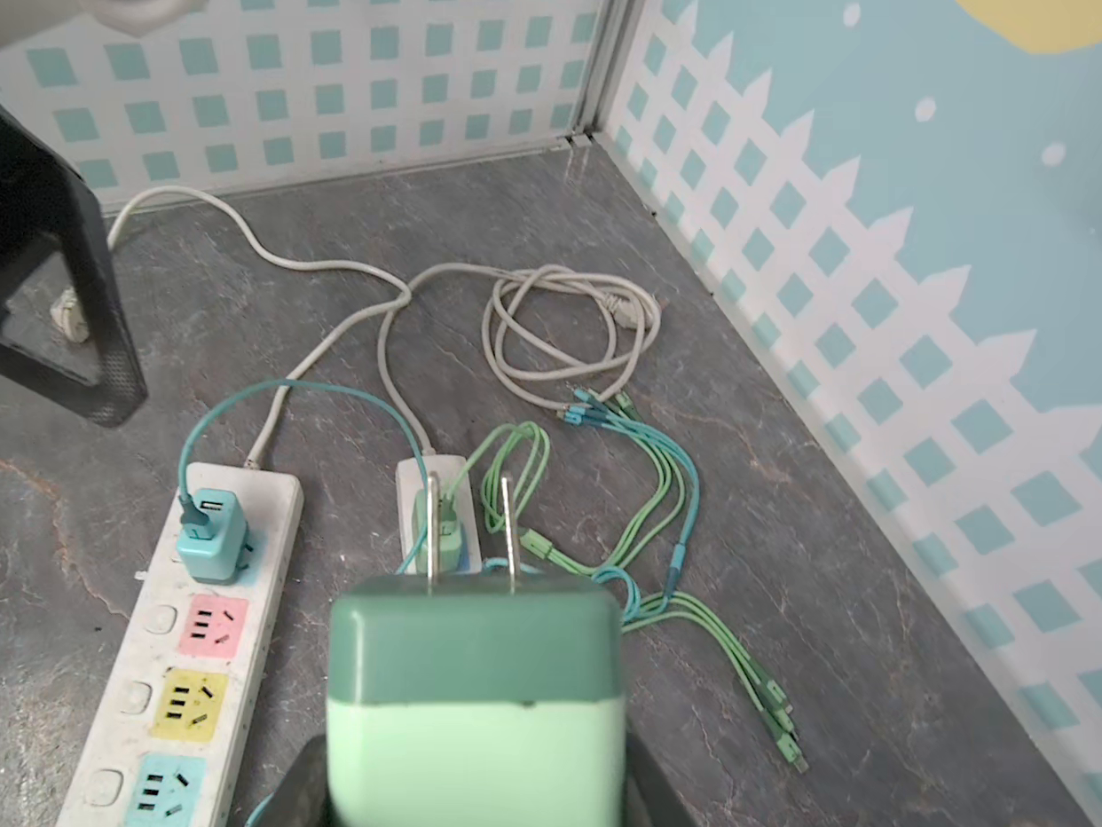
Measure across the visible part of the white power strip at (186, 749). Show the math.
Real size ≈ 8.3 cm
Opposite edges: (95, 717), (237, 768)
Apparent size = √((237 − 95)² + (768 − 717)²) = 151 px
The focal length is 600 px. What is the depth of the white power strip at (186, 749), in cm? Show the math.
Distance from the camera = focal length × real size ÷ apparent size = 600 × 8.3 ÷ 151 = 33.0 cm
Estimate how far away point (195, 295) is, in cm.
52.4
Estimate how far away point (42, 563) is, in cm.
39.5
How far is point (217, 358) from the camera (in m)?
0.494
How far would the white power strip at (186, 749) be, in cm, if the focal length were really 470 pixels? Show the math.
Distance from the camera = focal length × real size ÷ apparent size = 470 × 8.3 ÷ 151 = 25.8 cm
